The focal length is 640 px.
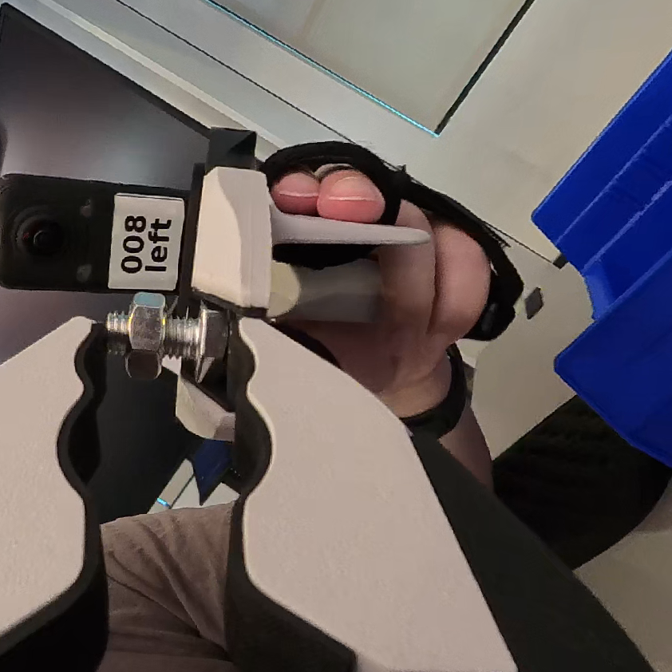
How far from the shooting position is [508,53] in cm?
265.9

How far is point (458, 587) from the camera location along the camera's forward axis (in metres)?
0.077

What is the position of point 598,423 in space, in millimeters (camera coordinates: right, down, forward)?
(146, 54, 443)

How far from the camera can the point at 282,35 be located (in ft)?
9.206

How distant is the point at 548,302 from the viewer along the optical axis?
69.5 centimetres

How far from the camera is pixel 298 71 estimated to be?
2.796m

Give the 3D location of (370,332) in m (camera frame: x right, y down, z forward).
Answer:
(0.007, -0.001, 0.231)

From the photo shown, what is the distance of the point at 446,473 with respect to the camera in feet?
0.308

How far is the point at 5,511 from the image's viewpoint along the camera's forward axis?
0.237 feet

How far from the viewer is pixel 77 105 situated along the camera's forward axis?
1.472 metres

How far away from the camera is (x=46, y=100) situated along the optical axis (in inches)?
58.25

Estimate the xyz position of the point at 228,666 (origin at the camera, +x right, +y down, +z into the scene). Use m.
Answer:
(-0.081, 0.235, 0.445)
